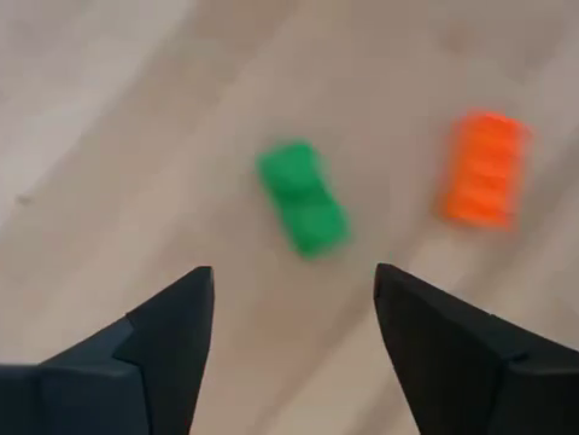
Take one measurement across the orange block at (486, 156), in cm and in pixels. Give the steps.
Physical size ≈ 6.7 cm
Edges: (472, 226), (495, 112)
Apparent size = √((495 − 472)² + (226 − 112)²) = 116 px
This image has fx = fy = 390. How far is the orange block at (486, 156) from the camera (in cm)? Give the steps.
Distance = focal length × physical size / apparent size = 390 × 6.7 / 116 = 22.5 cm
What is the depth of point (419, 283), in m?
0.092
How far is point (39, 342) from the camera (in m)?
0.220
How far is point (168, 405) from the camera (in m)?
0.072
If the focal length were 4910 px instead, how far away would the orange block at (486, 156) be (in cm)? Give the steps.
Distance = focal length × physical size / apparent size = 4910 × 6.7 / 116 = 283.6 cm
